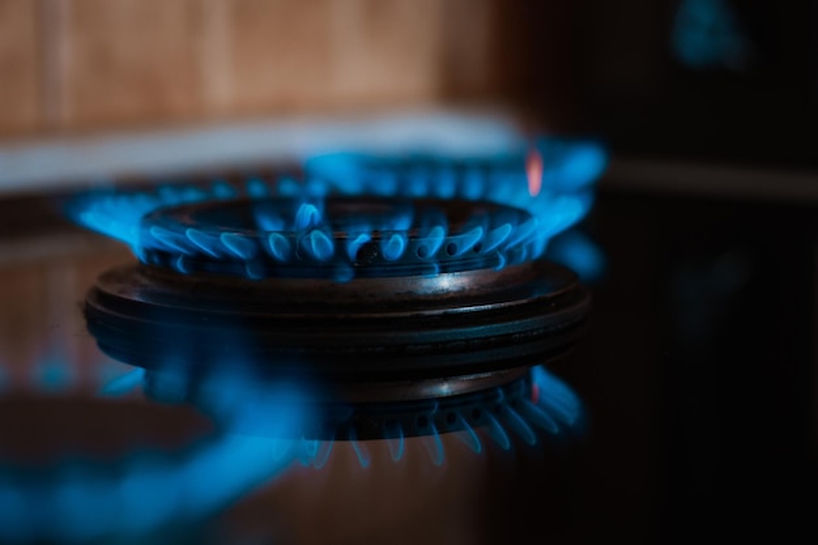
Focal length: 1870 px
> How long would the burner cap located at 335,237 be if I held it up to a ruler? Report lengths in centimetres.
7.7
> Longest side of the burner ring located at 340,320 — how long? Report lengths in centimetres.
9.3
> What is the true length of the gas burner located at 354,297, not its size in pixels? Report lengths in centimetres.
9.4
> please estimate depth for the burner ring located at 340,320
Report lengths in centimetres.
34.6
